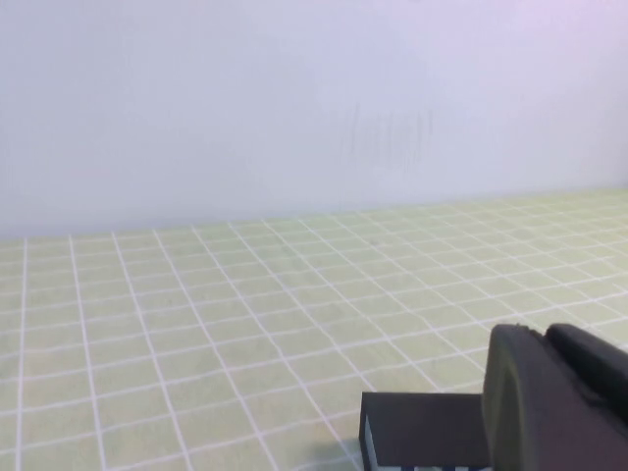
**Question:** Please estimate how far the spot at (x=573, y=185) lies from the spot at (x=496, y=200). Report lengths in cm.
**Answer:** I get 15.7 cm.

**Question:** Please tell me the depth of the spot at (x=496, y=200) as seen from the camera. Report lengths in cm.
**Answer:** I'd estimate 89.4 cm.

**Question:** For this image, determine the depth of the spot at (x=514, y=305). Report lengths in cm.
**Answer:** The spot at (x=514, y=305) sits about 56.6 cm away.

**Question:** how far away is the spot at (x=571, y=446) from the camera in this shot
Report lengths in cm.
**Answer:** It's 7.2 cm away.

